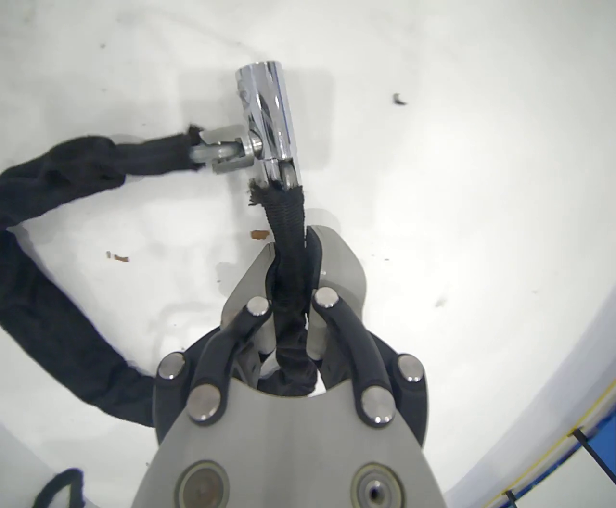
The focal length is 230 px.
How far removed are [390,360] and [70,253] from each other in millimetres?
168

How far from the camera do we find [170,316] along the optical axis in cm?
15.0

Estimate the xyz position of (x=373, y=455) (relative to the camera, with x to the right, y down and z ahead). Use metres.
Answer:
(0.017, 0.045, 0.047)

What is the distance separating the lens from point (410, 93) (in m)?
0.102

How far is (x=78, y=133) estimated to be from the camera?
0.330 feet

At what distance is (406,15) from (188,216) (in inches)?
5.38

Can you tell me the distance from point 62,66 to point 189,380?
13.7cm

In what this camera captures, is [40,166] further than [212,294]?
No

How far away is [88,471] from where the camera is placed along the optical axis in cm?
25.0

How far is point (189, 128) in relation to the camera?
10.1 cm

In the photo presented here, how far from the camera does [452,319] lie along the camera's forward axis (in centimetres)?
17.0

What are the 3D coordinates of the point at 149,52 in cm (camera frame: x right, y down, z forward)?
(-5.9, -8.0, 9.0)

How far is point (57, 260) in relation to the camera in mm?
127

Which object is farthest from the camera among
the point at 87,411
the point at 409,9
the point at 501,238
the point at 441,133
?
the point at 87,411

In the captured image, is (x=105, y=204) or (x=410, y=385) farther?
(x=105, y=204)

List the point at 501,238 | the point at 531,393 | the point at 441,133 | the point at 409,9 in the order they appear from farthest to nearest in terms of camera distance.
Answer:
the point at 531,393, the point at 501,238, the point at 441,133, the point at 409,9

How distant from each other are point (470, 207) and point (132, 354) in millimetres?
244

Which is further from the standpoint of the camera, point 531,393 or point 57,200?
point 531,393

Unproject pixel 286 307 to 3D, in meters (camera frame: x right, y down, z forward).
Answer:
(-0.004, 0.029, 0.110)

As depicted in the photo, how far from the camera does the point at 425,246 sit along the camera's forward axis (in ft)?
0.456

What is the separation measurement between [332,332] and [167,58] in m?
0.126

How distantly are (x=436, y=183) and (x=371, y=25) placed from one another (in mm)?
80

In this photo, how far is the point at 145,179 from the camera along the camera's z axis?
112 mm
